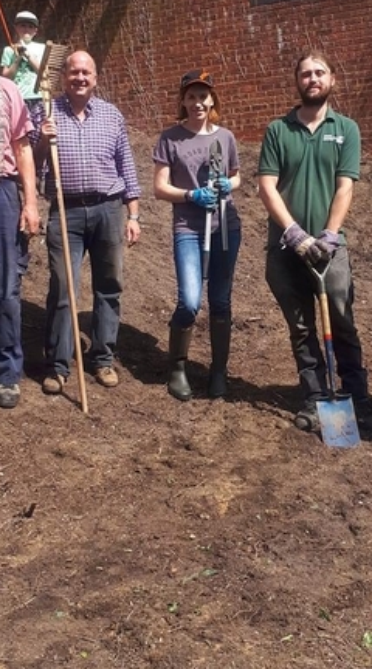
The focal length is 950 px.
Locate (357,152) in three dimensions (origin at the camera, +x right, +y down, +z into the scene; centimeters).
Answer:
(93, -99, 510)

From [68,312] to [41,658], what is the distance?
2441 millimetres

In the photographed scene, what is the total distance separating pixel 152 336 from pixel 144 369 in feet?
2.16

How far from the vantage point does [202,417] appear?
5382mm

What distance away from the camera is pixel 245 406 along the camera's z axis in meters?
5.51

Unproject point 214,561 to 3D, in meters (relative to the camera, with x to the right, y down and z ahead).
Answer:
(0.12, 0.94, 3.94)

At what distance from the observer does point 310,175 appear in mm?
5065

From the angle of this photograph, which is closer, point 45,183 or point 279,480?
point 279,480

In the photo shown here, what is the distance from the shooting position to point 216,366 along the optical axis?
561 centimetres

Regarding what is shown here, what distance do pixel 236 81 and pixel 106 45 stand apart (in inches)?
79.9

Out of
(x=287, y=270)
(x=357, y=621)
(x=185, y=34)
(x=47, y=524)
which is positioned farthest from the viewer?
(x=185, y=34)

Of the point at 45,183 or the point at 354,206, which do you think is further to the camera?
the point at 354,206

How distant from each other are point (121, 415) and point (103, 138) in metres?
1.62

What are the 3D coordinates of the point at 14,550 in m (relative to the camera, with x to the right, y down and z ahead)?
(-0.73, 0.92, 4.07)

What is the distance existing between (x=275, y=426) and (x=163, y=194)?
1.45m

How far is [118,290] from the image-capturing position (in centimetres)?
558

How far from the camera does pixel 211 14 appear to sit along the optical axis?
446 inches

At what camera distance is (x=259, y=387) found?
5.85 meters

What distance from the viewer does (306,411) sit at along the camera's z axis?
5.22 metres

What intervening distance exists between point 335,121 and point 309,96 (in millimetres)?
209

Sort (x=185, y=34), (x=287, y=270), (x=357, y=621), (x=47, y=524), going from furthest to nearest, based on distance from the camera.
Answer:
(x=185, y=34)
(x=287, y=270)
(x=47, y=524)
(x=357, y=621)

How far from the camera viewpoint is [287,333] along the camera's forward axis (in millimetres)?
6960
